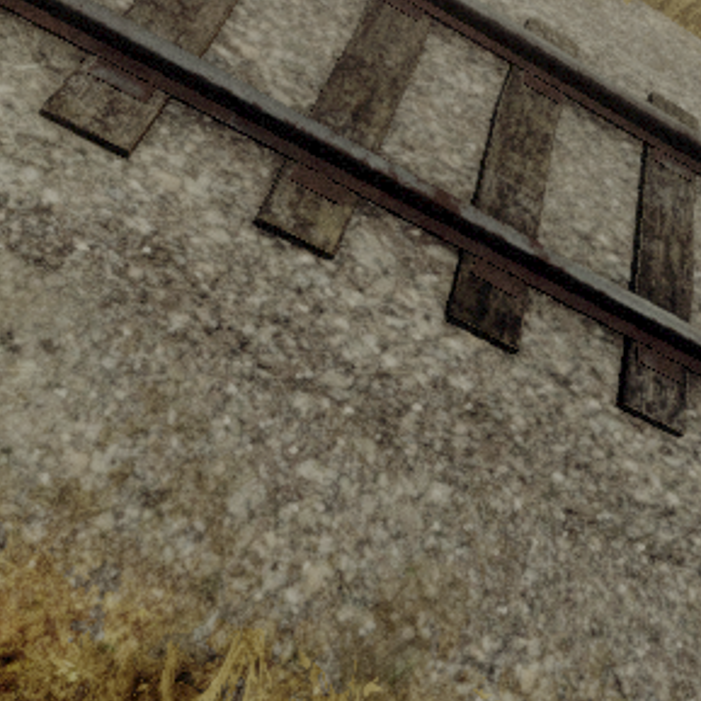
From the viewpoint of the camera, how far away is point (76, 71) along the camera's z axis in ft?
11.1

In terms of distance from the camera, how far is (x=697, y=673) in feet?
11.7

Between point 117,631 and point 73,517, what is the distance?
44cm

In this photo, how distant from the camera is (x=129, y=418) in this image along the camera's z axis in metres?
3.09

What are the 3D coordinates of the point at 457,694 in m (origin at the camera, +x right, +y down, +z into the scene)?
(0.43, 1.36, 3.19)

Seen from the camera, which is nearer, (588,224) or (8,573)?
(8,573)

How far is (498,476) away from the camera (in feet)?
11.8

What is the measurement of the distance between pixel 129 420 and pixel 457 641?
5.19 feet

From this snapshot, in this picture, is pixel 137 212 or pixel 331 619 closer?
pixel 331 619

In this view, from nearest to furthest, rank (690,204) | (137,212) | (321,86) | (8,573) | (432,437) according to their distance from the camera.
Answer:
(8,573), (137,212), (432,437), (321,86), (690,204)

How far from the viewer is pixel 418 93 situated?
4.24 metres

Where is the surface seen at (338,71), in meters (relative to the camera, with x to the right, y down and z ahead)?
(-0.06, -1.48, 4.00)

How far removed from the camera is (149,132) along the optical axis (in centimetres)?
347

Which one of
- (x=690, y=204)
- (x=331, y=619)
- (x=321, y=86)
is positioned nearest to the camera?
(x=331, y=619)

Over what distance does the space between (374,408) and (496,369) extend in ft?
2.06

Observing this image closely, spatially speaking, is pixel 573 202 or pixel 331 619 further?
pixel 573 202

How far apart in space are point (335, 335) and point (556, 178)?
1.83 m

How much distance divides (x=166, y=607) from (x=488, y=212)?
240 cm

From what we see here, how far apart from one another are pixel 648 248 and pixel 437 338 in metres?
1.60

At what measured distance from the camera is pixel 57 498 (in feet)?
9.51

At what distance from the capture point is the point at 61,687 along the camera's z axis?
2.95 metres

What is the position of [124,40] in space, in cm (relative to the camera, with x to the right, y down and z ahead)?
(-99, -138, 337)

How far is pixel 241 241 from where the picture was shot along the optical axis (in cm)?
341
